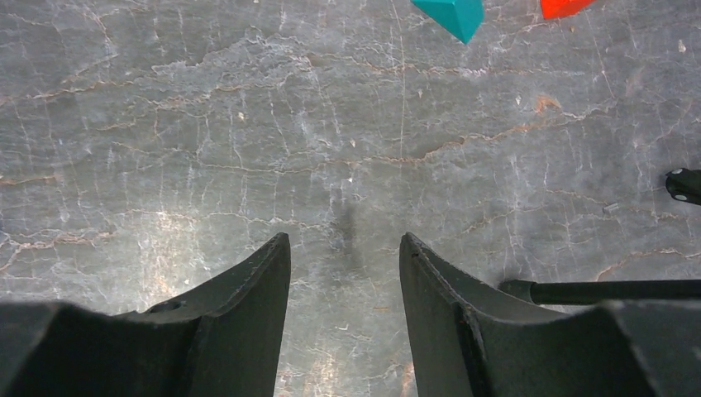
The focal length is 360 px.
Operator: I'm wondering how far the teal block located at <451, 15> is from point <475, 185>. (Unit: millimeters) Tell me briefly.
Robot: I'd say 113 mm.
Operator: Are the camera and point <415, 326> separated by more than 60 mm? (yes/no)
Robot: Yes
Operator: Please verify whether the lens is less than 300 mm from the teal block located at <451, 15>. (yes/no)
Robot: Yes
Operator: how far is point <53, 67> from point <347, 45> in real life
(Unit: millimeters) Tell me briefly.
Robot: 177 mm
Operator: Which one is more in the foreground, point <202, 169> or point <279, 313>? Tell me briefly.
Robot: Point <279, 313> is closer.
